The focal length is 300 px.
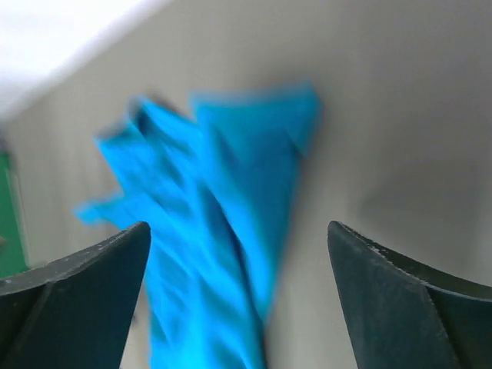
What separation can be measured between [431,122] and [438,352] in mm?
93

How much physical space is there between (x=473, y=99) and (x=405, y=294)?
0.085 metres

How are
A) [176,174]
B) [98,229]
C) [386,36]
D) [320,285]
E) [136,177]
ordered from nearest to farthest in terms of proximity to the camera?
[386,36]
[320,285]
[176,174]
[136,177]
[98,229]

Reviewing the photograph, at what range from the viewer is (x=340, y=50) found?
0.143 m

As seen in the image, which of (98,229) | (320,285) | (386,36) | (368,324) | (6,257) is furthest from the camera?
(6,257)

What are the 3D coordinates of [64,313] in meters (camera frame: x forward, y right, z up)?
(0.077, -0.047, -0.033)

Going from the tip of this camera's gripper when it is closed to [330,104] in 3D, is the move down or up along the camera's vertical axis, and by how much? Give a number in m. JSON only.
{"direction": "up", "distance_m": 0.061}

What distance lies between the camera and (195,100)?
0.693 feet

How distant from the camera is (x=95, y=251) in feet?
0.332

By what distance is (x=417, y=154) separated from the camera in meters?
0.131

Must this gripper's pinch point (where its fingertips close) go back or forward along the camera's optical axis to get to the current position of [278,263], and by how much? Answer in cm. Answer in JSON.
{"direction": "forward", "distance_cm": 3.9}

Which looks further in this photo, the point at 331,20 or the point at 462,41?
the point at 331,20

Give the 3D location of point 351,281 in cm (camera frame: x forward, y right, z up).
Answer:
(11.9, 4.2, -3.7)

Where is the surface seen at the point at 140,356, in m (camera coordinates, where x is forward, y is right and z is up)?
(0.344, -0.121, -0.195)

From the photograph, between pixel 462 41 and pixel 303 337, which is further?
pixel 303 337

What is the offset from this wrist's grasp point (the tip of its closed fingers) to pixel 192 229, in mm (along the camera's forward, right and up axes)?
(81, -36, -12)

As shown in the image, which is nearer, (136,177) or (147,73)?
(147,73)

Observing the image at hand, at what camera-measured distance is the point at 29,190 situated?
0.504 m

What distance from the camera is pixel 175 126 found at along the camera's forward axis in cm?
22.8

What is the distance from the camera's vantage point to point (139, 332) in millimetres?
334

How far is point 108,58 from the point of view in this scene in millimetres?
273

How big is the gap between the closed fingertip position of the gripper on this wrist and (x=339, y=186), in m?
0.057

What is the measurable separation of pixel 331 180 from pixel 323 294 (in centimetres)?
6.7

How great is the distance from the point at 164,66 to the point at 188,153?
2.70 inches

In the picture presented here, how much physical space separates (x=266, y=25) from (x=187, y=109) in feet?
0.271

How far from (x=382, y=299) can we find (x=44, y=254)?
0.585 metres

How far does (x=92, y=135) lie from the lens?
0.320 m
